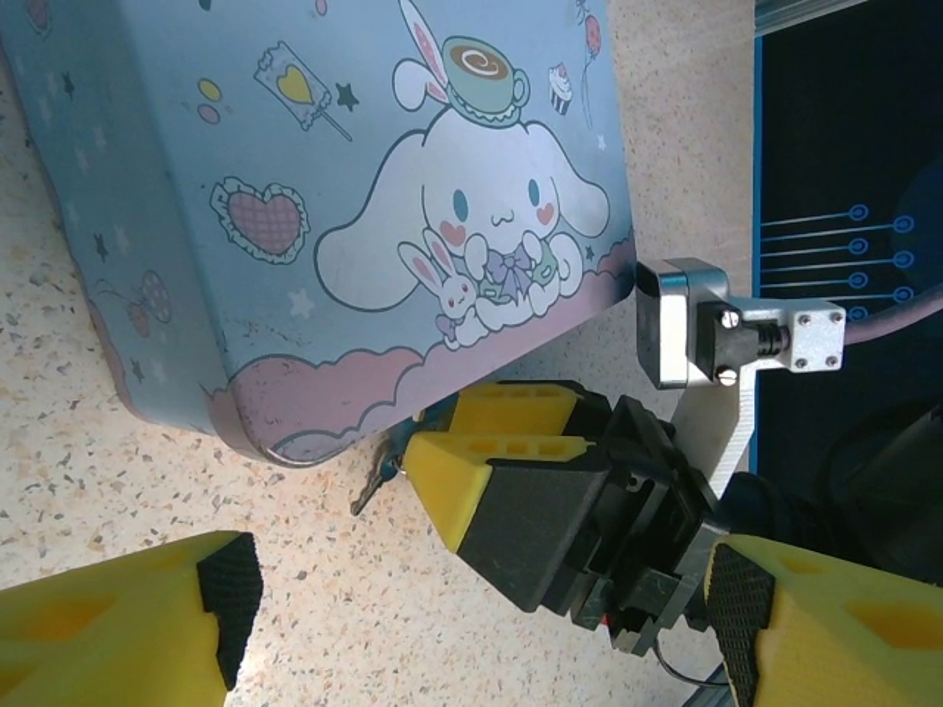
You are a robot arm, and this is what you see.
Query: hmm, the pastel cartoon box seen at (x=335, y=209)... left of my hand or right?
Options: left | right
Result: left
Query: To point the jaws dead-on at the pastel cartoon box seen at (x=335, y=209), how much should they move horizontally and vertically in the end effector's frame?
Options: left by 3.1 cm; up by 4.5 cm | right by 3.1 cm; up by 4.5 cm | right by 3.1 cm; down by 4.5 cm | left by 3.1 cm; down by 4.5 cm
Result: left by 3.1 cm; up by 4.5 cm
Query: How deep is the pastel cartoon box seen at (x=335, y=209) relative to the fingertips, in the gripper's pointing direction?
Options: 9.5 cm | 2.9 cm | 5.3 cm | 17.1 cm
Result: 5.3 cm
